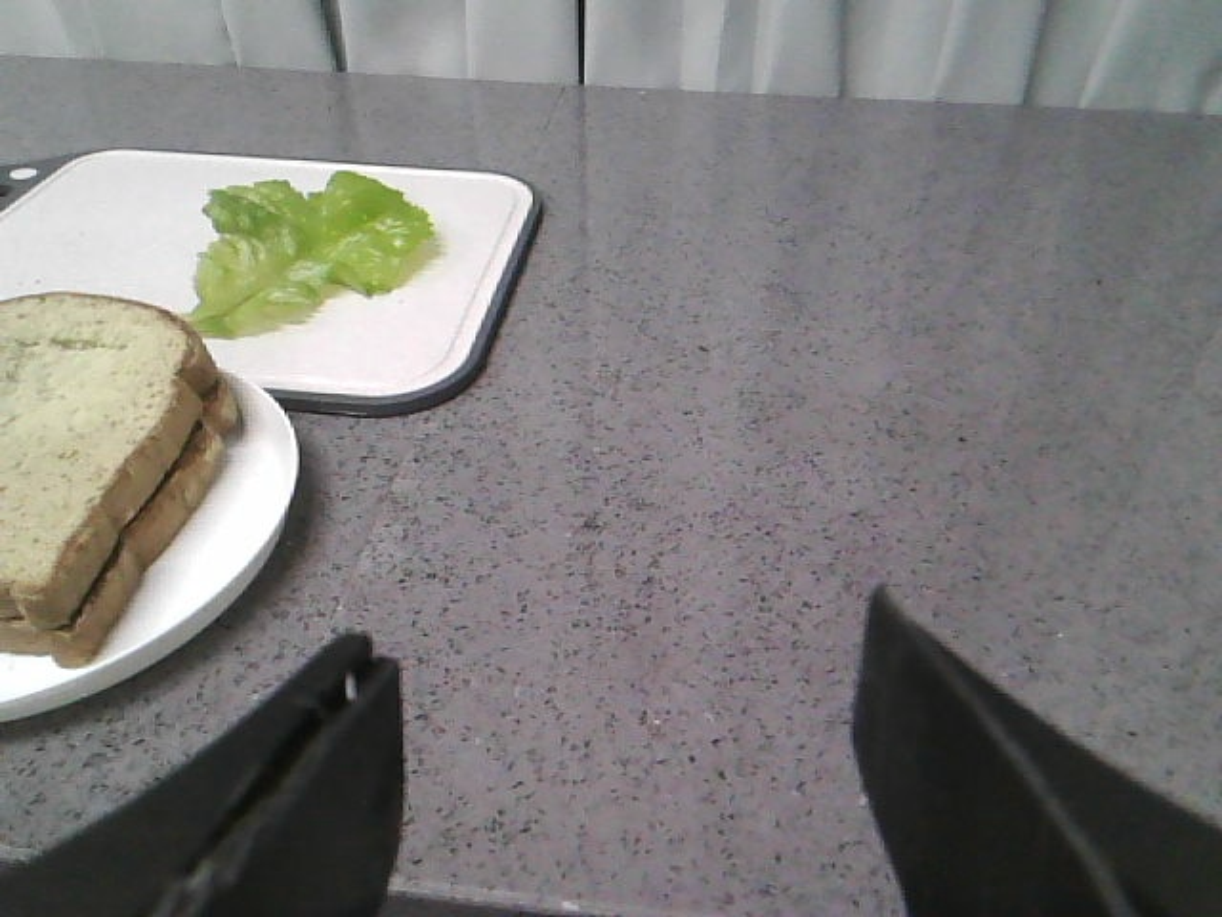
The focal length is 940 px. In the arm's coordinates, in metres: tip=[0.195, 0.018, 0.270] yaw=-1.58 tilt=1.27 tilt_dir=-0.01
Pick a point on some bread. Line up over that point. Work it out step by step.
Bread: pixel (84, 442)
Going straight down, the gripper lands: below the image
Gap right in the image ≈ -0.181 m
Gap up in the image ≈ 0.177 m
Image right, in the arm's axes = (cos(yaw), sin(yaw)) = (cos(-1.58), sin(-1.58)) = (-0.009, -1.000)
Image up, in the arm's axes = (-sin(yaw), cos(yaw)) = (1.000, -0.009)
Move = gap right · image right + gap up · image up = -0.181 · (-0.009, -1.000) + 0.177 · (1.000, -0.009) = (0.179, 0.179) m
New position = tip + move = (0.195, 0.018) + (0.179, 0.179) = (0.374, 0.197) m
Length of the move = √(0.179² + 0.179²) = 0.253 m
Lined up to begin with (within 0.02 m)? 0.253 ≥ 0.02, so no
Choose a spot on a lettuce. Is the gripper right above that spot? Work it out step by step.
Lettuce: pixel (306, 249)
Going straight down, the gripper lands: below the image
Gap right in the image ≈ -0.168 m
Gap up in the image ≈ 0.386 m
Image right, in the arm's axes = (cos(yaw), sin(yaw)) = (cos(-1.58), sin(-1.58)) = (-0.009, -1.000)
Image up, in the arm's axes = (-sin(yaw), cos(yaw)) = (1.000, -0.009)
Move = gap right · image right + gap up · image up = -0.168 · (-0.009, -1.000) + 0.386 · (1.000, -0.009) = (0.388, 0.165) m
New position = tip + move = (0.195, 0.018) + (0.388, 0.165) = (0.583, 0.183) m
Length of the move = √(0.388² + 0.165²) = 0.422 m
Lined up (within 0.02 m)? 0.422 ≥ 0.02, so no
